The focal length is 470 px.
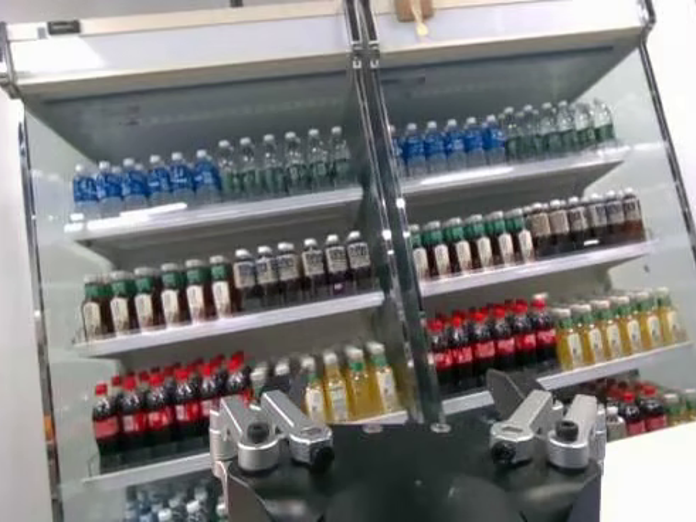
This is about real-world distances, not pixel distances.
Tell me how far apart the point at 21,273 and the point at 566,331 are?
82.93 inches

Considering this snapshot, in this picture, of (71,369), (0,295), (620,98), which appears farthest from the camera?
(0,295)

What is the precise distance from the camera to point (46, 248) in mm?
1320

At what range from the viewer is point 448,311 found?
1.714 meters

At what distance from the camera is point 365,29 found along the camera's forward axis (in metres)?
1.288

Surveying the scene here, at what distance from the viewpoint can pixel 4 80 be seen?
1.264 metres

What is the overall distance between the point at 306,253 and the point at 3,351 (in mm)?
1386

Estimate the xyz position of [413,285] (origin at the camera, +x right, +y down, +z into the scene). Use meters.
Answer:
(0.187, 0.071, 1.329)

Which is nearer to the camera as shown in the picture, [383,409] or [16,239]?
[383,409]

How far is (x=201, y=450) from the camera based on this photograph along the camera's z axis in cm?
130.6

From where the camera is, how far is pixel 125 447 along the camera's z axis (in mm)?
1306

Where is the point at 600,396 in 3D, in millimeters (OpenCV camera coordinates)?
(875, 468, 1566)

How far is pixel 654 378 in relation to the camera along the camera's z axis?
1685mm

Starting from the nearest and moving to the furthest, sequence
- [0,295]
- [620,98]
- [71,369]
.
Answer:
[71,369]
[620,98]
[0,295]

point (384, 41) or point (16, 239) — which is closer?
point (384, 41)

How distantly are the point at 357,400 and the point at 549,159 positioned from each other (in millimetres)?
1035

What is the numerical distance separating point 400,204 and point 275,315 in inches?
19.15

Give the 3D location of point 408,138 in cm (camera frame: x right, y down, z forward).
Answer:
(20.6, -41.0, 156.7)

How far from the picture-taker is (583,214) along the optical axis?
1569 millimetres

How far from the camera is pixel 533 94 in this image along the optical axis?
5.746 feet

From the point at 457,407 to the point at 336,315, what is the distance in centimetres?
55.3

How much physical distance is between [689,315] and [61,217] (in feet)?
6.568

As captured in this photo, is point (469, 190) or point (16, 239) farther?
point (16, 239)
